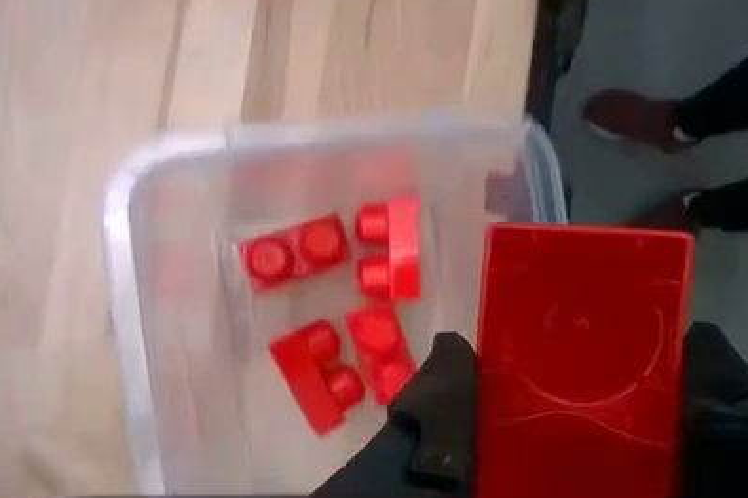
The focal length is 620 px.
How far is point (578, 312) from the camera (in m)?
0.092
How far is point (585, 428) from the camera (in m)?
0.090
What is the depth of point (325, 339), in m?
0.371
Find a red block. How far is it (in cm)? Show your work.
Pixel: (386, 362)
Endpoints: (358, 361), (407, 345)
Span in the image = sqrt((407 - 358)^2 + (361 - 345)^2) = 52 px
True span ≈ 3.2 cm
Distance = focal length * true span / span in the image = 620 * 3.2 / 52 = 38.2 cm
